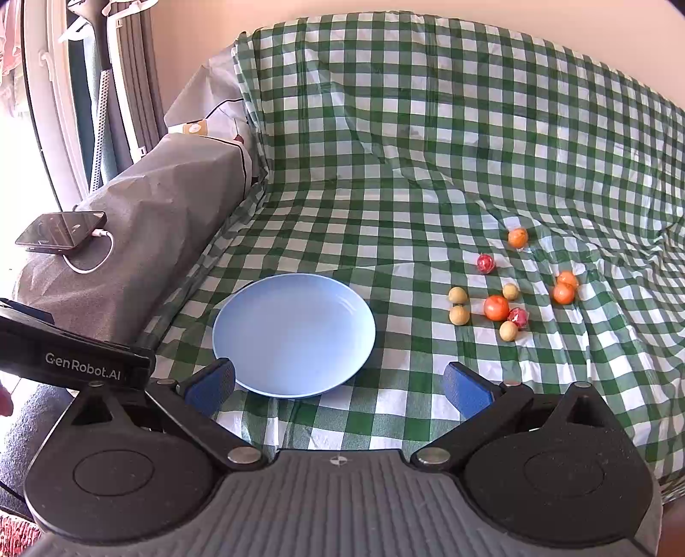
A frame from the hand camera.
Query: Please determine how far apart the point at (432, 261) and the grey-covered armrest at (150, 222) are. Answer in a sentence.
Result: The distance of the point at (432, 261) from the grey-covered armrest at (150, 222) is about 0.427 m.
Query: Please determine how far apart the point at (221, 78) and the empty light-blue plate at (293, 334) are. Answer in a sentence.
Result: The distance of the point at (221, 78) from the empty light-blue plate at (293, 334) is about 0.643 m.
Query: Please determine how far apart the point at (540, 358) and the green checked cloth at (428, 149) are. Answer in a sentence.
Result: The distance of the point at (540, 358) from the green checked cloth at (428, 149) is about 0.473 m.
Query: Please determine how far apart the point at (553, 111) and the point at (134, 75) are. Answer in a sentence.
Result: The distance of the point at (553, 111) from the point at (134, 75) is about 1.139 m.
